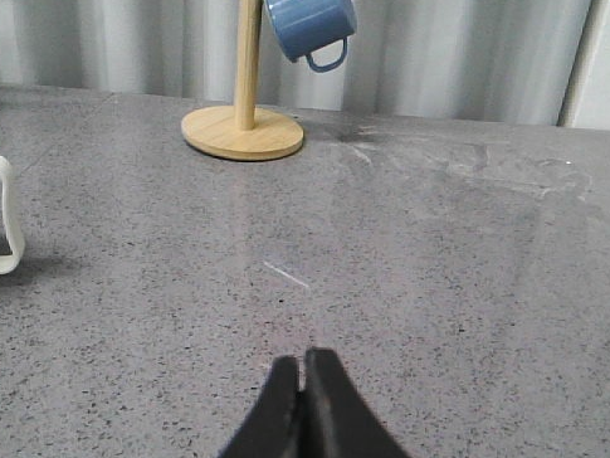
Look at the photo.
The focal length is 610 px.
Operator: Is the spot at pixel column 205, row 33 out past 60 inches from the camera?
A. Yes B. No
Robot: B
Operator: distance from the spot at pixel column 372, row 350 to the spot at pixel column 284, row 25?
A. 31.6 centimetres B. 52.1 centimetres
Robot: A
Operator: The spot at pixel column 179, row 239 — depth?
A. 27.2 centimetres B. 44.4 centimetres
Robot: B
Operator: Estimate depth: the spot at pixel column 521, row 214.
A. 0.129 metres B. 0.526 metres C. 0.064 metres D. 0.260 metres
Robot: B
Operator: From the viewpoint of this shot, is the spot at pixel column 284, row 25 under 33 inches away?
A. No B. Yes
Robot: B
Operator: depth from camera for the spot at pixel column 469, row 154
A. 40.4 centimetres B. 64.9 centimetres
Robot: B
